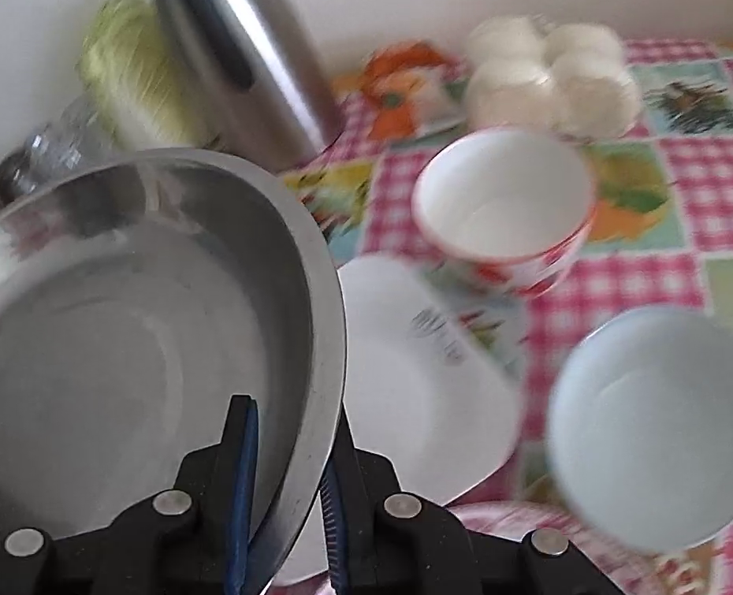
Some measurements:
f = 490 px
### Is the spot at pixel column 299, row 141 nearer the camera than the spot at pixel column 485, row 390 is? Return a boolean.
false

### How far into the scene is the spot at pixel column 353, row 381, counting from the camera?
around 27.6 centimeters

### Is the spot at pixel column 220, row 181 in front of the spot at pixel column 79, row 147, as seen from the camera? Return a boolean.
true

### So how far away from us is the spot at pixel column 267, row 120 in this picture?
around 40.3 centimeters

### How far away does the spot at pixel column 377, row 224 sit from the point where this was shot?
around 35.9 centimeters

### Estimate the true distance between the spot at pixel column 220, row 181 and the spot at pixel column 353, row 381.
around 15.3 centimeters

